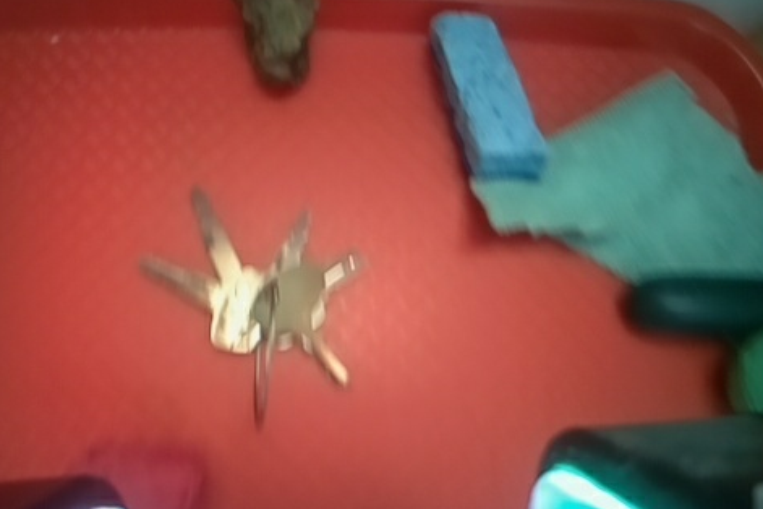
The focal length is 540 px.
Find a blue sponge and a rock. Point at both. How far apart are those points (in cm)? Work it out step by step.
Blue sponge: pixel (485, 96), depth ≈ 20.4 cm
Rock: pixel (277, 26), depth ≈ 20.5 cm
Difference across the image ≈ 8.5 cm
Depth difference = 20.5 - 20.4 = 0.1 cm
Straight-line distance = √(difference across the image² + depth difference²) = √(8.5² + 0.1²) = 8.5 cm
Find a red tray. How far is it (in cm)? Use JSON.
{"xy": [51, 106], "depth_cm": 21.1}
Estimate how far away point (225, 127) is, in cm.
21.4
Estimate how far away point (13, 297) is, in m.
0.20
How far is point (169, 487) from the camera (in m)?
0.18
